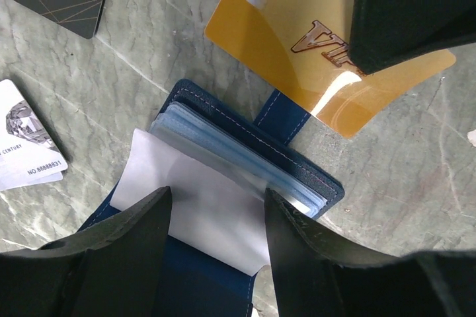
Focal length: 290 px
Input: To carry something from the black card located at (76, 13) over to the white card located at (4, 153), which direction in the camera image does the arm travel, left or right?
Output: left
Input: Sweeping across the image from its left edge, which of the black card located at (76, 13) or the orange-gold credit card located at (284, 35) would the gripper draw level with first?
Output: the black card
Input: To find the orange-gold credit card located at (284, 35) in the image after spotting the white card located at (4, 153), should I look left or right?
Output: right
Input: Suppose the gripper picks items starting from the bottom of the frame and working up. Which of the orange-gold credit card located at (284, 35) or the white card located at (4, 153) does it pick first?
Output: the white card
